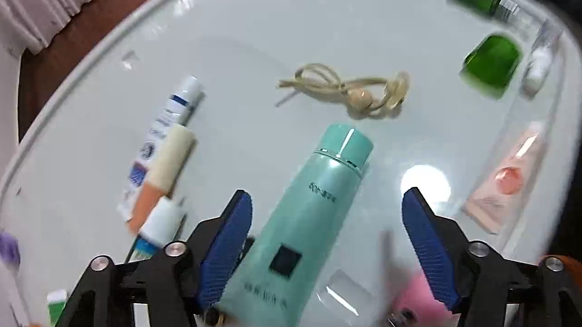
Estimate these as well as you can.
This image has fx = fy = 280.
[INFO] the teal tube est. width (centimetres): 3.4
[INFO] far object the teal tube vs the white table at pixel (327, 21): white table
